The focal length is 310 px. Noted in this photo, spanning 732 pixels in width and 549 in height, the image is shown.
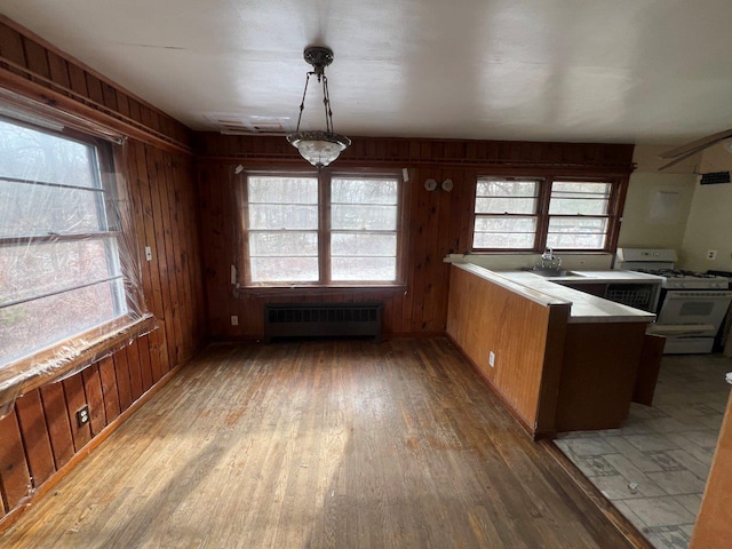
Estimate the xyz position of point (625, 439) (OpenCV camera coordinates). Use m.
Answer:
(1.67, 1.07, 2.02)

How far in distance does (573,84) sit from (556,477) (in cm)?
231

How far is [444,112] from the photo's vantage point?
2.50m

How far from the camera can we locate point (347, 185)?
11.2ft

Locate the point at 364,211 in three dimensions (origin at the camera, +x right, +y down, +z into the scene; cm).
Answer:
(-2, -71, 348)

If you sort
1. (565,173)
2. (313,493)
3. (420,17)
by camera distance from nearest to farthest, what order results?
(420,17) → (313,493) → (565,173)

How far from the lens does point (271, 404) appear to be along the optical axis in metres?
2.39

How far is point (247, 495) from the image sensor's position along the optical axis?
5.27ft

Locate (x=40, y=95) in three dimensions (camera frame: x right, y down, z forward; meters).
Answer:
(-1.59, -0.87, 1.52)

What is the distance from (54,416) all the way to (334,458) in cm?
151

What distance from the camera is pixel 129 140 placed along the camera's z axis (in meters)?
2.21

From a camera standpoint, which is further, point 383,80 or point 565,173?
point 565,173

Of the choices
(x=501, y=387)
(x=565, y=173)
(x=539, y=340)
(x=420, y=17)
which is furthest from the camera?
(x=565, y=173)

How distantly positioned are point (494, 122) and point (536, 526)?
112 inches

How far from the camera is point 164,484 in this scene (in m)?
1.67

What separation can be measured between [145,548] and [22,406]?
88cm

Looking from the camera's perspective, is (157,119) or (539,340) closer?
(539,340)

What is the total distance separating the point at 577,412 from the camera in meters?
2.07

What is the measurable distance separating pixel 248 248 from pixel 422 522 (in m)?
2.89

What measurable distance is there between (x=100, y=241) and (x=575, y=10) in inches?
107

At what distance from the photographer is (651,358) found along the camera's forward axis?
6.92 feet

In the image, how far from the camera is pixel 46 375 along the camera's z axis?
1.53m

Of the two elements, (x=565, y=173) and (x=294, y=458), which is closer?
(x=294, y=458)
